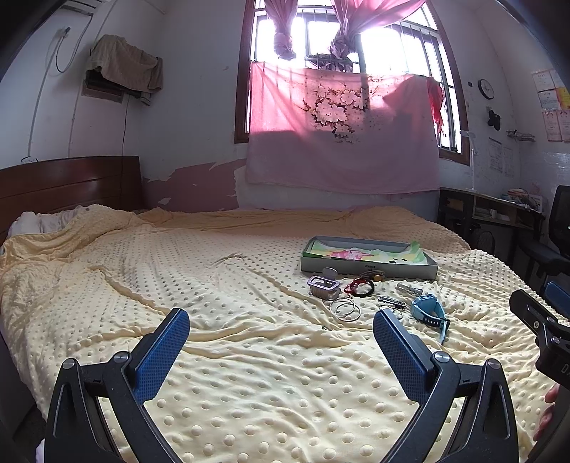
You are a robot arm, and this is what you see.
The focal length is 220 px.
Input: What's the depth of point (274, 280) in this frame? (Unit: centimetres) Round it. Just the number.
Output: 46
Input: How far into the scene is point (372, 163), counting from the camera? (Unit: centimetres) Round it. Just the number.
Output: 126
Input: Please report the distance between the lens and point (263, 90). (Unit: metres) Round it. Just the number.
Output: 1.25
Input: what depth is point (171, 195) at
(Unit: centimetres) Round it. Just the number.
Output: 156
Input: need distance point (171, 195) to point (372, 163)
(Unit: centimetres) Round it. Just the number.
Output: 150
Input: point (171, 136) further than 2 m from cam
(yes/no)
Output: no
